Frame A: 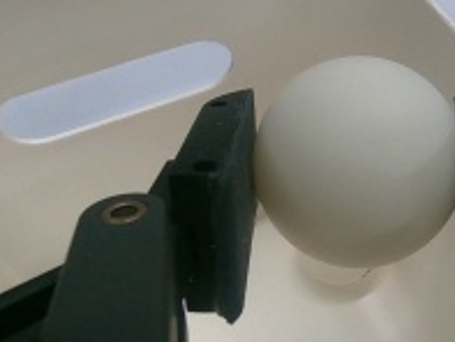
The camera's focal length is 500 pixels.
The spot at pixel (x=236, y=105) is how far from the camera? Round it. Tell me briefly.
11 centimetres or so.

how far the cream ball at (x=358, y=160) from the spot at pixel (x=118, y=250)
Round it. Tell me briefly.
Straight line: 5 centimetres.

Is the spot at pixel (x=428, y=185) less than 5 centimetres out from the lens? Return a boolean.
false

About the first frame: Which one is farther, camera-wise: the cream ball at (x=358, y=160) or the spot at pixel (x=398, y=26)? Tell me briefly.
It would be the spot at pixel (x=398, y=26).

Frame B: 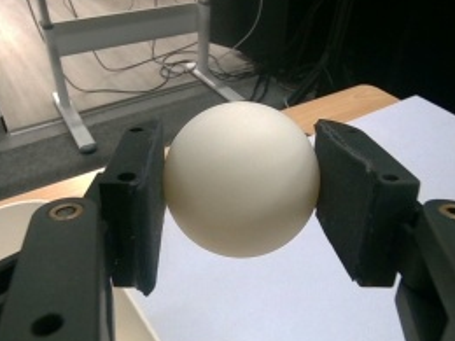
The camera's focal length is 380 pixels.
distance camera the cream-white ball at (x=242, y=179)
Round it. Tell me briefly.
I'd say 10 centimetres.

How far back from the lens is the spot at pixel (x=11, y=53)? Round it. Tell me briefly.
Looks like 237 centimetres.

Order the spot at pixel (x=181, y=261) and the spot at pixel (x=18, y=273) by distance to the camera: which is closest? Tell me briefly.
Going with the spot at pixel (x=18, y=273).

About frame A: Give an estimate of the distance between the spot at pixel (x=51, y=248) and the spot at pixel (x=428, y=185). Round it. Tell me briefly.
About 19 centimetres.

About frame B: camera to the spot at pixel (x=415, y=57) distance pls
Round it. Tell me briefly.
It's about 148 centimetres away.

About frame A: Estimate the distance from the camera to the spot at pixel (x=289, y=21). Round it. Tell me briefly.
18 centimetres.

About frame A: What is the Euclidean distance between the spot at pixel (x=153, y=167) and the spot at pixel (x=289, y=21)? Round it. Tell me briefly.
It comes to 9 centimetres.

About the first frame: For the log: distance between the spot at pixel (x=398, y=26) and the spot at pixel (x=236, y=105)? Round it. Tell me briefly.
approx 7 centimetres

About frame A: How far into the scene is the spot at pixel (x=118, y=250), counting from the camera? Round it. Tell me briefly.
Estimated at 7 centimetres.

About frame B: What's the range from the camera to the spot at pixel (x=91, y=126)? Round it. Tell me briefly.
Around 177 centimetres.

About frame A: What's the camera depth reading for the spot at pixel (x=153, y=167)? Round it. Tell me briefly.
I'd say 22 centimetres.

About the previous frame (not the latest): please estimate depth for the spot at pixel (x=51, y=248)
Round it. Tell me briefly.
24 centimetres, roughly.

